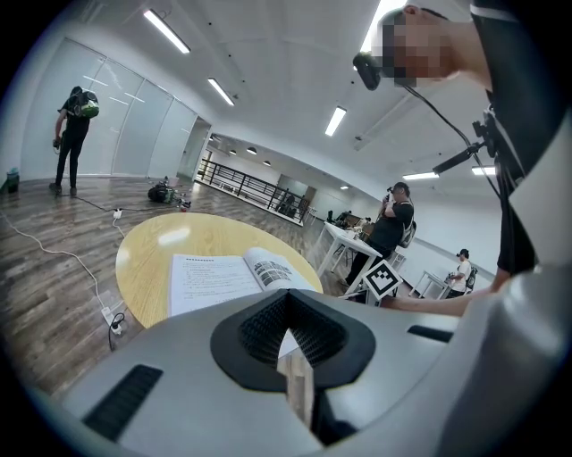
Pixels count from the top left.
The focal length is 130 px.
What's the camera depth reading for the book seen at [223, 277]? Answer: 0.28 metres.
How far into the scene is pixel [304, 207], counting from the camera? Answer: 5.20 metres.
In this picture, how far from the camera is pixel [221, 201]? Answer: 3.64 metres.
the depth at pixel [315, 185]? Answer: 5.41 metres.
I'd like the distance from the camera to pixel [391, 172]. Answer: 4.29 metres.
